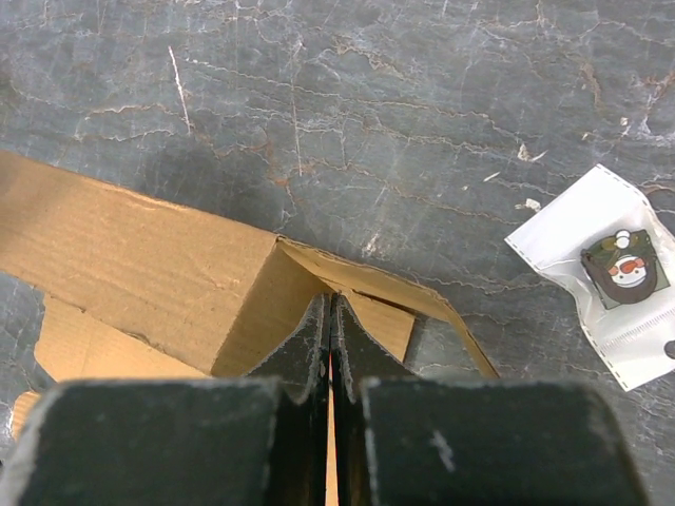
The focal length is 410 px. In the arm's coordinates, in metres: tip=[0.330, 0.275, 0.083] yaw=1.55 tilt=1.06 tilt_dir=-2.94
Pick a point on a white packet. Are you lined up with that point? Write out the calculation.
White packet: at (603, 218)
Spot straight below the gripper: (376, 304)
Offset right in the image ≈ 0.101 m
Offset up in the image ≈ 0.035 m
Image right, in the arm's axes = (cos(yaw), sin(yaw)) = (cos(1.55), sin(1.55)) = (0.021, 1.000)
Image up, in the arm's axes = (-sin(yaw), cos(yaw)) = (-1.000, 0.021)
Move = offset right × image right + offset up × image up = 0.101 × (0.021, 1.000) + 0.035 × (-1.000, 0.021) = (-0.033, 0.102) m
Target = tip + move = (0.330, 0.275) + (-0.033, 0.102) = (0.297, 0.377) m
Length of the move = √((-0.033)² + 0.102²) = 0.107 m
Lined up (within 0.02 m)? 0.107 ≥ 0.02, so no
